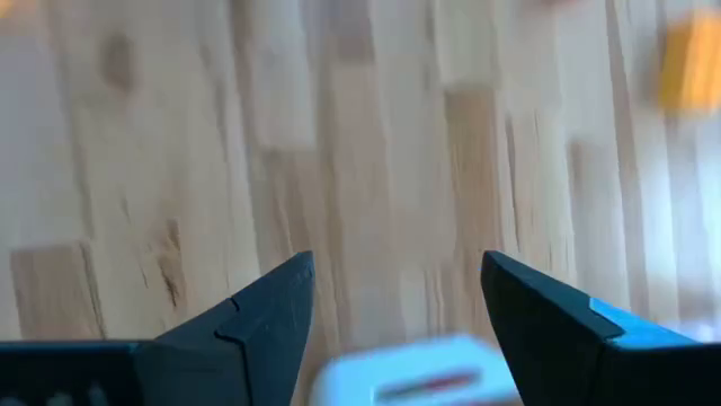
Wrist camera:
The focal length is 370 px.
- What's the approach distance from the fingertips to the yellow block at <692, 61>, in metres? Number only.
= 0.183
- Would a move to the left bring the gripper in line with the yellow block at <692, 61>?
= Nope
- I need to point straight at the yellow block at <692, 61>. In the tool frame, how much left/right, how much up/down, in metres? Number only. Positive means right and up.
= 0.221, 0.060
